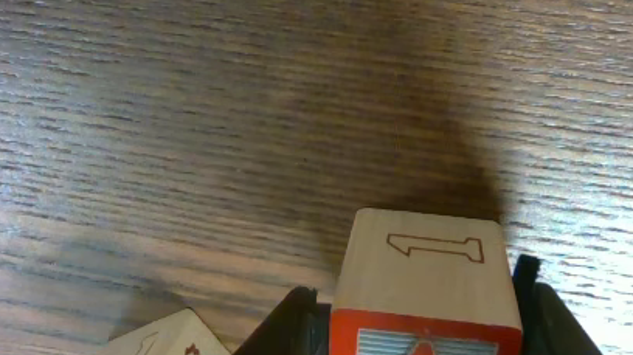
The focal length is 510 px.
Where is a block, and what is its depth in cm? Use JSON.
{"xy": [427, 321], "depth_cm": 7.8}
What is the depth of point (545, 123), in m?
0.096
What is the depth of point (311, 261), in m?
0.112
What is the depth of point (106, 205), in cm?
11.1
